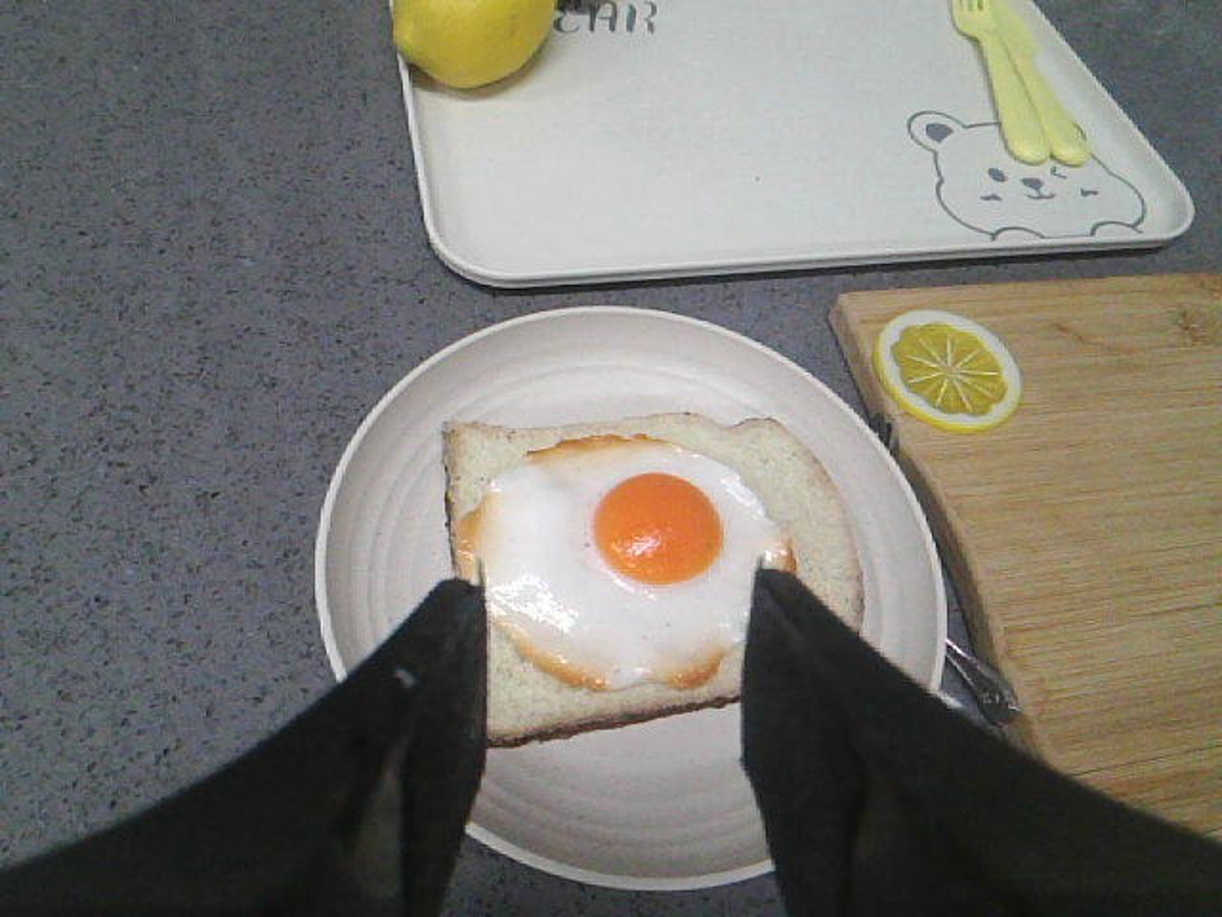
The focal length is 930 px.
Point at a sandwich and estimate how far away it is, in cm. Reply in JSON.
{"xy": [642, 566], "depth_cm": 29.3}
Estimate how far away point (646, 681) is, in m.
0.278
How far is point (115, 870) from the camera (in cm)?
6.1
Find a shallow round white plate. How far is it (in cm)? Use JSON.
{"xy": [382, 572], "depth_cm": 30.0}
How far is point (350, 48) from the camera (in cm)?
46.1
